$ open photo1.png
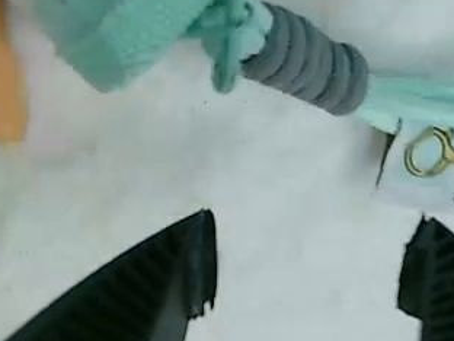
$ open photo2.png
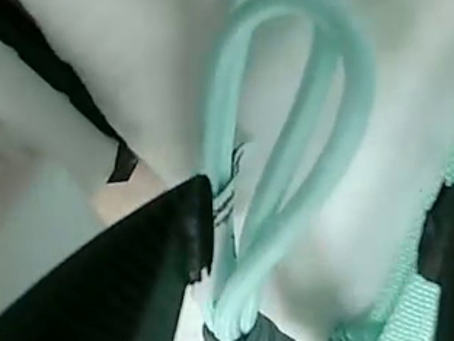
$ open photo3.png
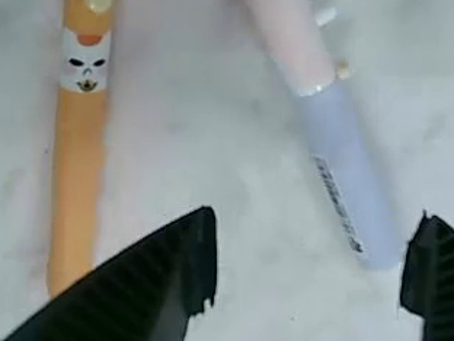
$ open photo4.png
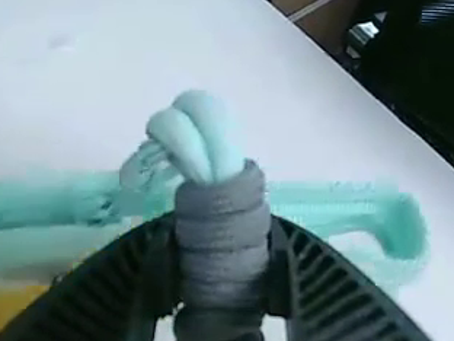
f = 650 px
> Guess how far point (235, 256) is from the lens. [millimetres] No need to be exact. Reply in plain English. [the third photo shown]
Point (235, 256) has a depth from the camera of 180 millimetres.
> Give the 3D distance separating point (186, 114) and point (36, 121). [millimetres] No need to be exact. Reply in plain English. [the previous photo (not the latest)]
Measured in 3D, the distance from point (186, 114) to point (36, 121) is 37 millimetres.
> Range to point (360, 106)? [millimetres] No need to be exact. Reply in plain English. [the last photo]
The distance between the lens and point (360, 106) is 536 millimetres.
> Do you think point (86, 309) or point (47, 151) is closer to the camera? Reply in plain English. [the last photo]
Between point (86, 309) and point (47, 151), the one closer to the camera is point (86, 309).
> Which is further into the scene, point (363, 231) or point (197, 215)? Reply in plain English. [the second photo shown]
Of the two, point (363, 231) and point (197, 215), the farther is point (363, 231).
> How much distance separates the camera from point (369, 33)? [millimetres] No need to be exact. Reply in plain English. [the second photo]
Along the camera's viewing axis, point (369, 33) is 136 millimetres out.
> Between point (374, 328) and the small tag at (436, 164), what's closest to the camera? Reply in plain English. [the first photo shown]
Comparing point (374, 328) and the small tag at (436, 164), the smaller distance from the camera belongs to the small tag at (436, 164).
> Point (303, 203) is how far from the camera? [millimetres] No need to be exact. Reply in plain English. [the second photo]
Point (303, 203) is at a depth of 148 millimetres.
